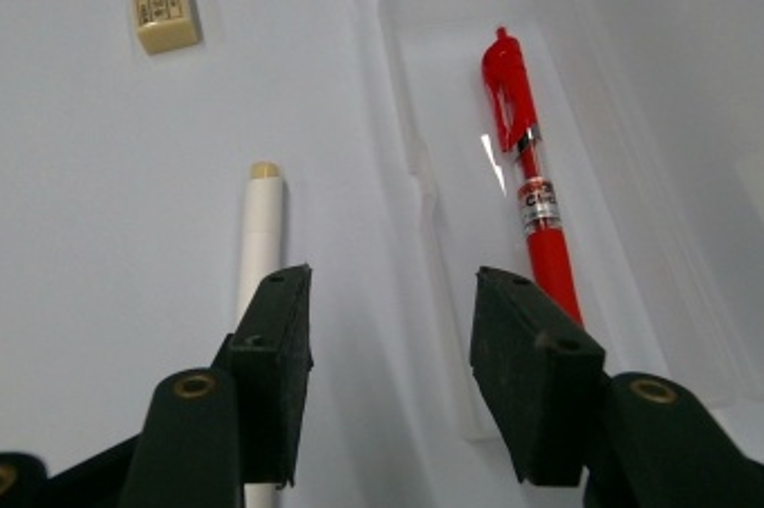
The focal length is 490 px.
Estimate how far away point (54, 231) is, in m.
0.177
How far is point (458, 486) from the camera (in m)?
0.139
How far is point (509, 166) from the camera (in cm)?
18.0
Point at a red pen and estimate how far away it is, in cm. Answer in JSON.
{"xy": [505, 70], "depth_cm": 18.5}
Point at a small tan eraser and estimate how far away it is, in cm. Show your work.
Pixel: (169, 30)
Edges: (137, 26), (198, 26)
Span in the image = 198 − 137 = 61 px
True span ≈ 2.4 cm
Distance = focal length × true span / span in the image = 490 × 2.4 / 61 = 19.3 cm
